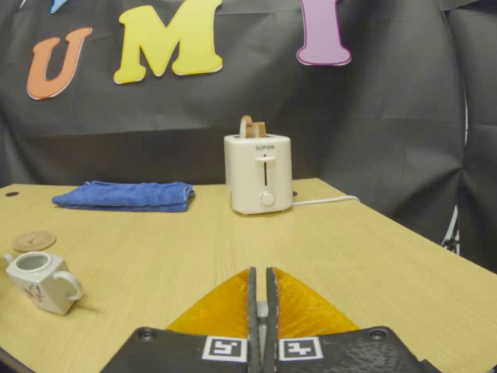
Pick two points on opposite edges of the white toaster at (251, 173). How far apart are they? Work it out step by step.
Real size: about 13.1 cm
Edge pixels: (226, 175), (291, 172)
Size in pixels = sqrt((291 - 226)^2 + (175 - 172)^2) = 65 px
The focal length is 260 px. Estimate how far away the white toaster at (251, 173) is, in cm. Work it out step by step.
Depth = focal length * real size / size in pixels = 260 * 13.1 / 65 = 52.4 cm
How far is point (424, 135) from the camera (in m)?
0.675
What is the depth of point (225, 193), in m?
0.692
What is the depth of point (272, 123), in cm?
73.9
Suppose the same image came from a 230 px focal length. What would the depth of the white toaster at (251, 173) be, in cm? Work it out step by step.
Depth = focal length * real size / size in pixels = 230 * 13.1 / 65 = 46.4 cm
